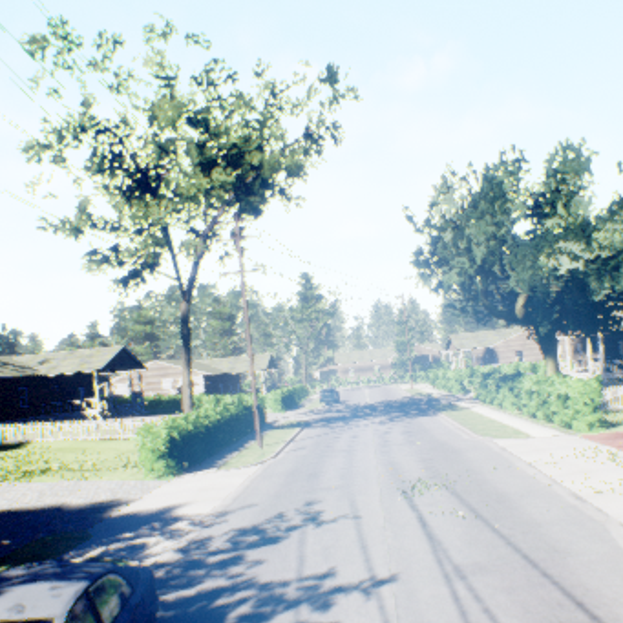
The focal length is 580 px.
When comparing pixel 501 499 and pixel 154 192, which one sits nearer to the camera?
pixel 501 499

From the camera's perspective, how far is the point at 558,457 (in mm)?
17507

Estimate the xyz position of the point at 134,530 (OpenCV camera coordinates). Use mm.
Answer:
(-4432, 5655, 14965)

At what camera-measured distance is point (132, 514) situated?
17189mm

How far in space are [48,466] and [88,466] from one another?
70.6 inches

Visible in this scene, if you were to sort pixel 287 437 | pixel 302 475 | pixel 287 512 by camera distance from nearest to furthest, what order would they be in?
pixel 287 512 → pixel 302 475 → pixel 287 437

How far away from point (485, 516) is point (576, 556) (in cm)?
315

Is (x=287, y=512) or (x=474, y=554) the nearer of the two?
(x=474, y=554)

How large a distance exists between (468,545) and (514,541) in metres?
0.86

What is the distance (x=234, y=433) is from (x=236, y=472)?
11183mm

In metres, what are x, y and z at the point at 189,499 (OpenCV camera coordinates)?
(-3.69, 5.90, 18.05)

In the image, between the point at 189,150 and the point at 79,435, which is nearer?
the point at 189,150

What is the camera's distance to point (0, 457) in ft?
100.0

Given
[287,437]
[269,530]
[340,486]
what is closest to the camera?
[269,530]

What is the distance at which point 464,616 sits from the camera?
7603mm

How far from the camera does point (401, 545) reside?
36.3ft

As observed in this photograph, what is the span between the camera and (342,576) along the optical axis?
32.2ft

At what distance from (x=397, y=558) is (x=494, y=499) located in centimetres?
434

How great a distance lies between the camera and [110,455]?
3210cm

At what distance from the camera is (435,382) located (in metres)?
64.8

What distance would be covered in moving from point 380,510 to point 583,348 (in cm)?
5264

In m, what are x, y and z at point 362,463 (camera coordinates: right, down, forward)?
(1.98, 5.78, 21.36)

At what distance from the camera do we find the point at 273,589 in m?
9.70
